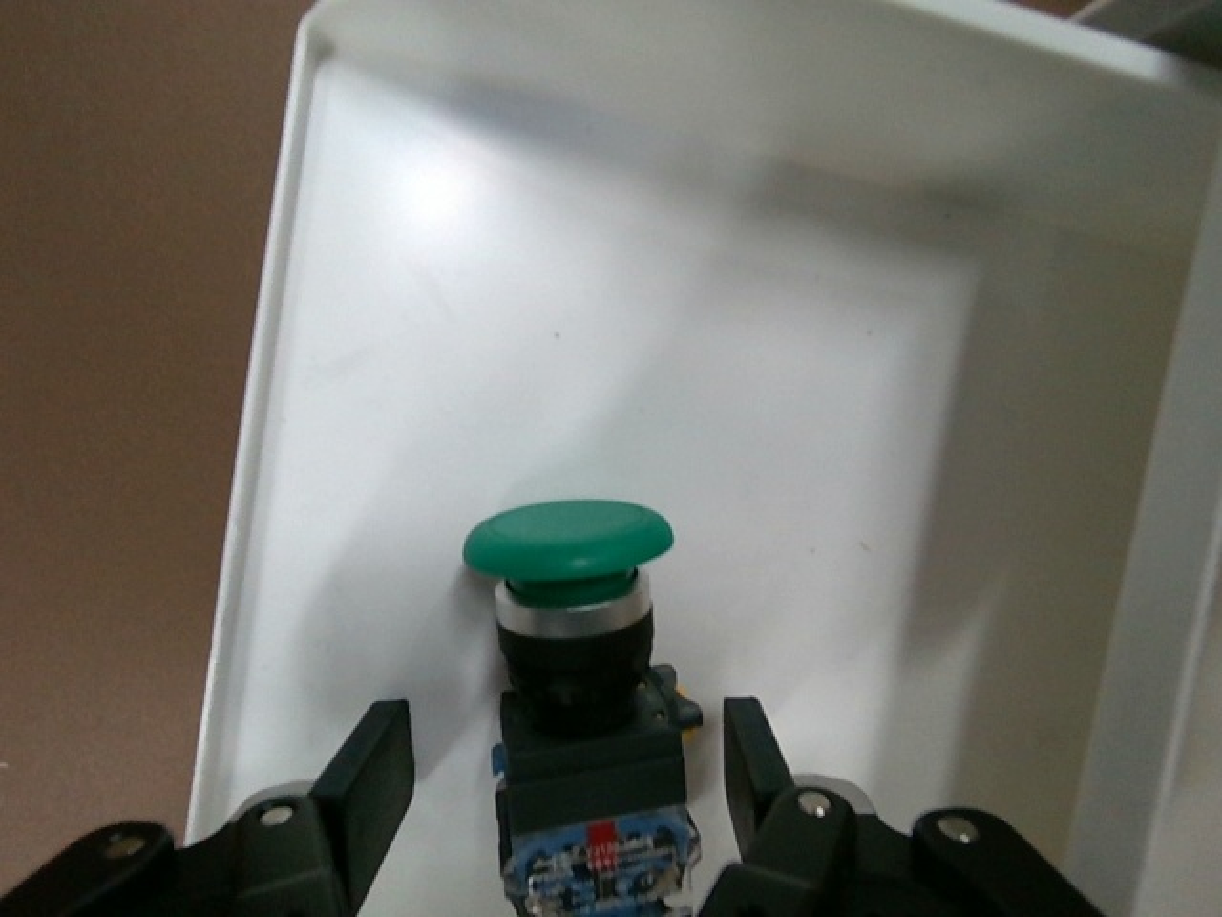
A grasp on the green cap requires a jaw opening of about 0.035 m.
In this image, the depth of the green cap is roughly 0.120 m.
